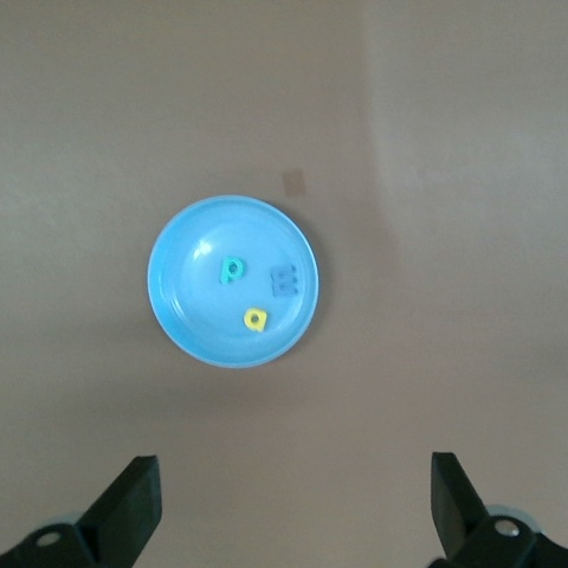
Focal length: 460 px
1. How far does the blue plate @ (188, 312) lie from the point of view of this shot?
Approximately 21.7 inches.
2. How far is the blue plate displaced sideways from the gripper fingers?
6.1 inches left.
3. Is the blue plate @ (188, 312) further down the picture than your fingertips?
No.
